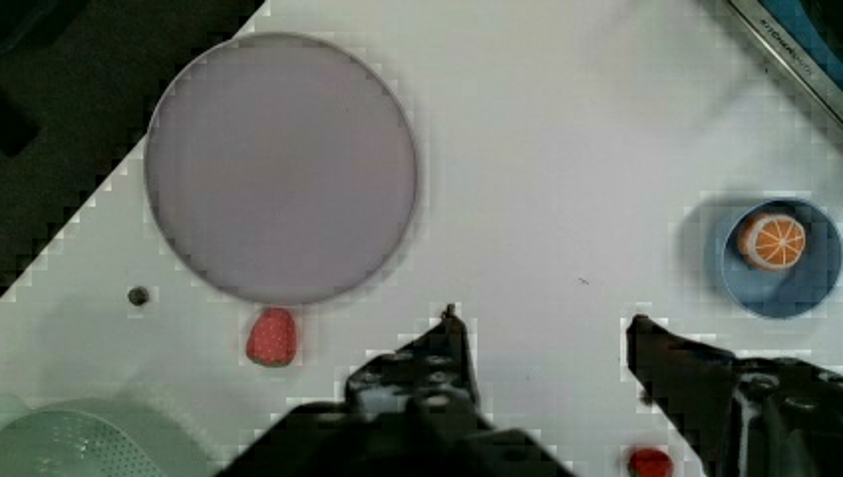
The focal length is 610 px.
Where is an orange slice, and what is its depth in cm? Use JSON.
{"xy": [770, 241], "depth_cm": 53.1}
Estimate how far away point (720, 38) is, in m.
0.56
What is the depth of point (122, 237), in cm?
55.4
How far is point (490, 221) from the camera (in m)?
0.56
